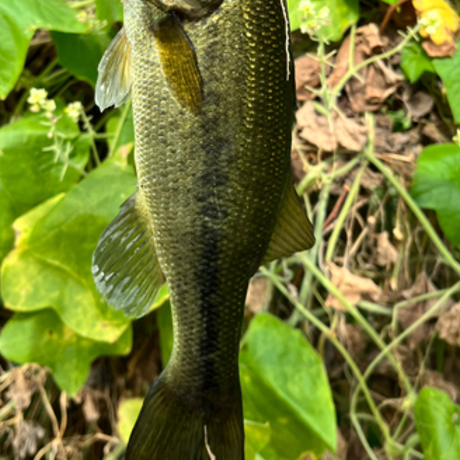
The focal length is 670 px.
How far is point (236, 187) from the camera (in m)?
0.28
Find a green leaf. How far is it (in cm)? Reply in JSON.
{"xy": [68, 254], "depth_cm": 38.4}
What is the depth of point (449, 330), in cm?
42.3
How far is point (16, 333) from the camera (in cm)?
40.2
